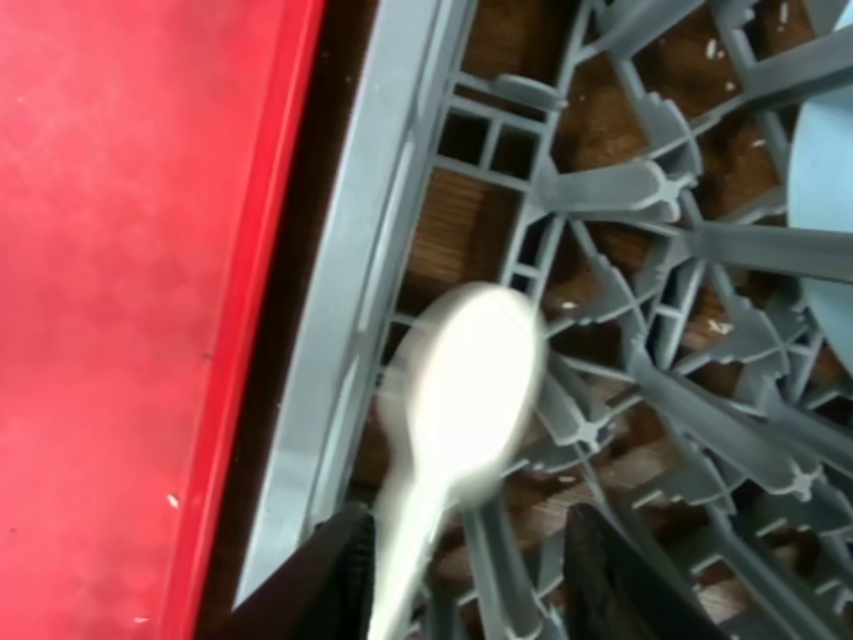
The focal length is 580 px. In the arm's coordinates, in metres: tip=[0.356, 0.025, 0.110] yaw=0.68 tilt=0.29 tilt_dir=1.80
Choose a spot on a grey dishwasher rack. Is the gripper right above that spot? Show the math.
Grey dishwasher rack: at (349, 304)
Where the gripper would land: (428, 361)
Gap right in the image ≈ -0.019 m
Gap up in the image ≈ 0.035 m
Image right, in the arm's axes = (cos(yaw), sin(yaw)) = (cos(0.68), sin(0.68)) = (0.778, 0.629)
Image up, in the arm's axes = (-sin(yaw), cos(yaw)) = (-0.629, 0.778)
Move = gap right * image right + gap up * image up = -0.019 * (0.778, 0.629) + 0.035 * (-0.629, 0.778) = (-0.037, 0.015) m
New position = tip + move = (0.356, 0.025) + (-0.037, 0.015) = (0.319, 0.040) m
Length of the move = sqrt((-0.037)^2 + 0.015^2) = 0.040 m
Lined up (within 0.02 m)? 0.040 >= 0.02, so no
